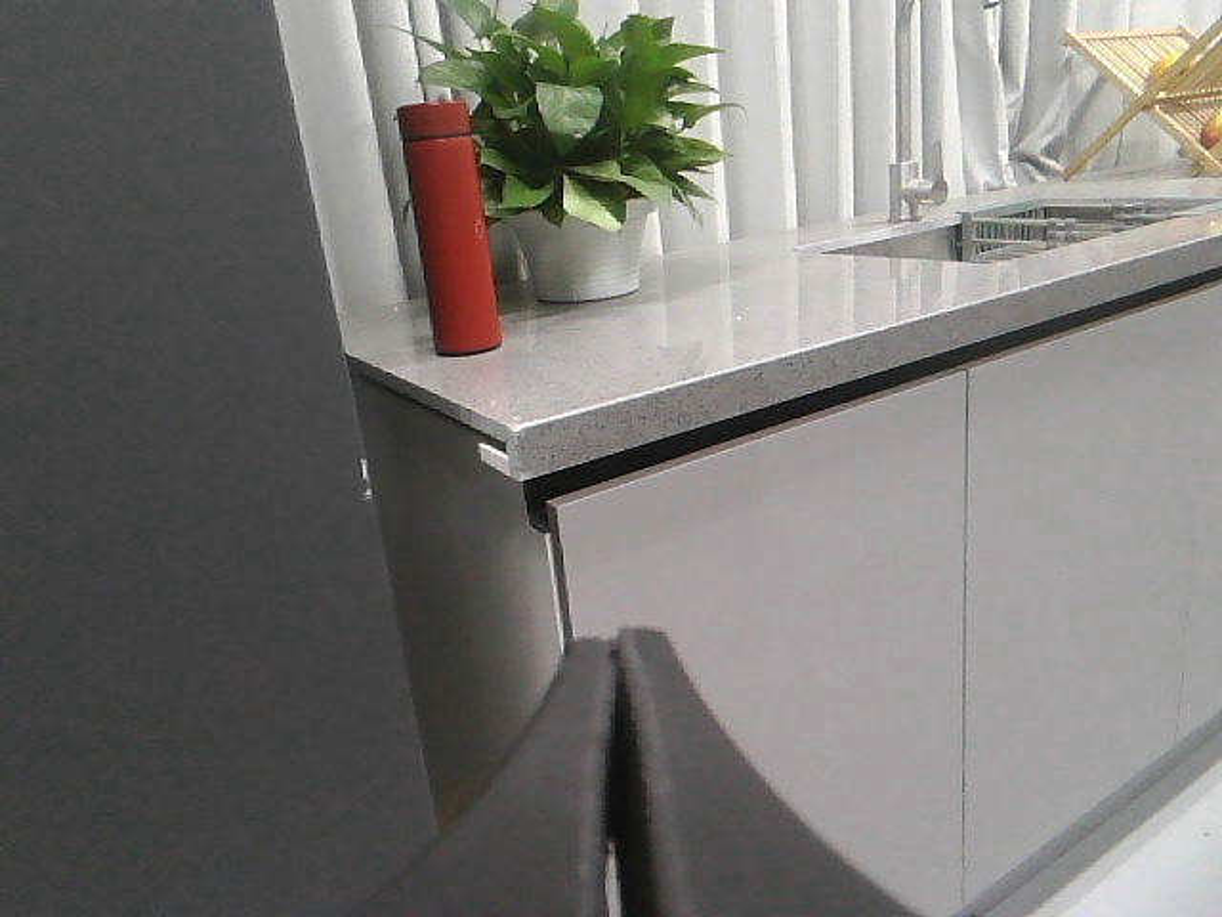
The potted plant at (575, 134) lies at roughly 94.3 cm from the camera.
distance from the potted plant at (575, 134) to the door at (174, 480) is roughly 56.8 cm
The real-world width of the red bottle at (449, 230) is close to 6.1 cm.
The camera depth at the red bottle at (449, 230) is 84.9 cm.
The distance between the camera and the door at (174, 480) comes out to 52.9 cm.
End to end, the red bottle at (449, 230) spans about 22.4 cm.
